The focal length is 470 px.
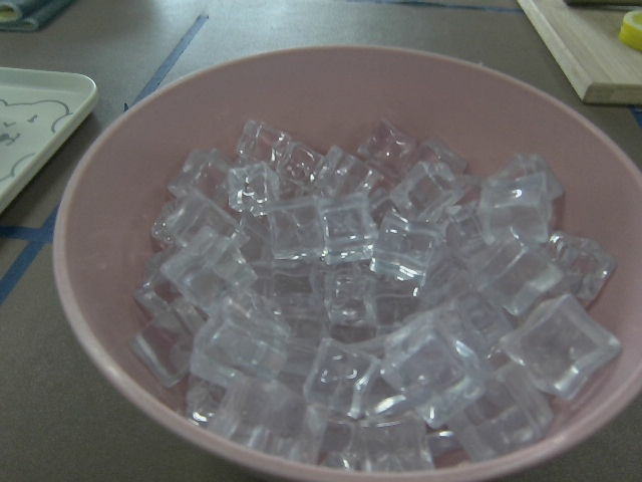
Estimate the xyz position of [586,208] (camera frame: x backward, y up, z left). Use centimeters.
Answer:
(-19.8, 1.5, -11.2)

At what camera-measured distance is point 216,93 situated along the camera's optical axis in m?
0.226

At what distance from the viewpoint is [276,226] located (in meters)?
0.202

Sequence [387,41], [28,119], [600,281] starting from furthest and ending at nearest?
[387,41]
[28,119]
[600,281]

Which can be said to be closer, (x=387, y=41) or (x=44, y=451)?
(x=44, y=451)

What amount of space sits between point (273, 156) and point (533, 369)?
0.145m

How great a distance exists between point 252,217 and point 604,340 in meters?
0.139

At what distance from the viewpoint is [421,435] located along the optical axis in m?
0.147

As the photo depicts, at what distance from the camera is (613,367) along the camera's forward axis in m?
0.142

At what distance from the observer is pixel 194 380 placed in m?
0.160

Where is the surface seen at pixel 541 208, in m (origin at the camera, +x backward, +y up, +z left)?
(-0.185, 0.014, -0.087)

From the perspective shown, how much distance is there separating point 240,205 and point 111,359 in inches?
4.00

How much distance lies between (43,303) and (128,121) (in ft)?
0.391

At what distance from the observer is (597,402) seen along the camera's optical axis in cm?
13.4

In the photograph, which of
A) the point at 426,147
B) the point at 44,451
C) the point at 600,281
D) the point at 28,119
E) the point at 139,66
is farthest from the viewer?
the point at 139,66

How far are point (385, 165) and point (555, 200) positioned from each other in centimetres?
7.9

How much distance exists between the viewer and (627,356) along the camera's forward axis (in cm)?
14.0

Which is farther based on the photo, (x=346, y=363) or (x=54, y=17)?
(x=54, y=17)

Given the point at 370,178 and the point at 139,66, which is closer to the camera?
the point at 370,178

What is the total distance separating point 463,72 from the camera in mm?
234

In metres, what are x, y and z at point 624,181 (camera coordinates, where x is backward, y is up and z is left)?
(-0.182, 0.025, -0.119)

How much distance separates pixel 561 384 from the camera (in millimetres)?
150

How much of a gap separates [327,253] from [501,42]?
1.233 feet
